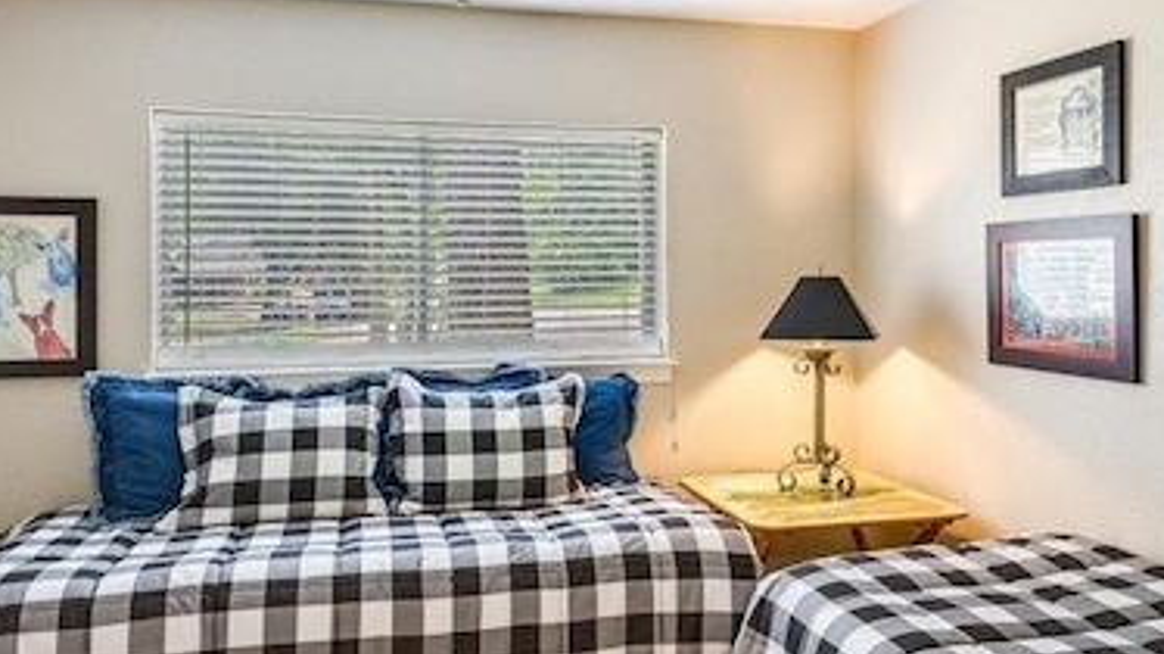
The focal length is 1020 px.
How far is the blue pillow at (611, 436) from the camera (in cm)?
339.1
